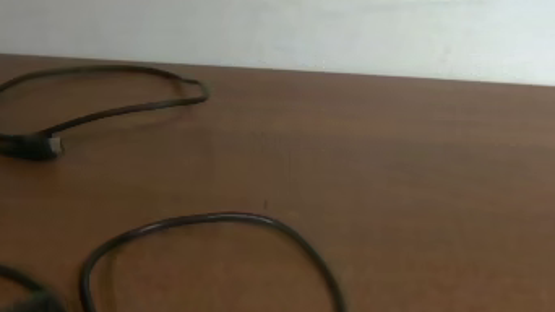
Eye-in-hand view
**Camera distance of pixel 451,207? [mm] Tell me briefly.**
The depth of pixel 451,207 is 406 mm.

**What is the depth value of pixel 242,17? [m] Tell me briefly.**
Looking through the camera, pixel 242,17 is about 0.600 m away.

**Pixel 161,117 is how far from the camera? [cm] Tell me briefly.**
The distance from the camera to pixel 161,117 is 52.4 cm.

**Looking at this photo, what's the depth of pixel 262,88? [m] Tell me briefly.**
The distance between the lens and pixel 262,88 is 0.582 m.

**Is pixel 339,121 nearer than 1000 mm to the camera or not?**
yes

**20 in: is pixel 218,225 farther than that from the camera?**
no

